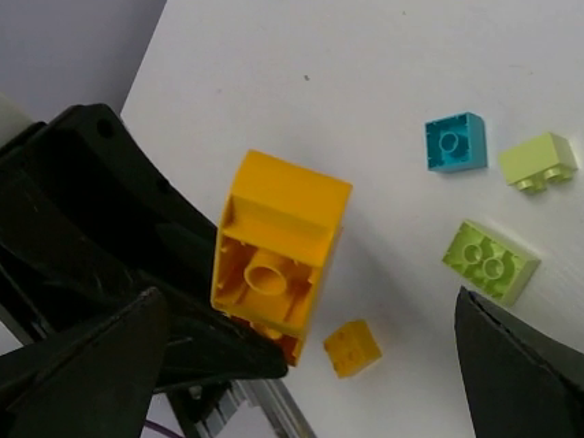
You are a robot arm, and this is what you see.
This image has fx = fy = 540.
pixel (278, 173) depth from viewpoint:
15.0 cm
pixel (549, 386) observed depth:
8.3 cm
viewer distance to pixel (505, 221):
32.5 cm
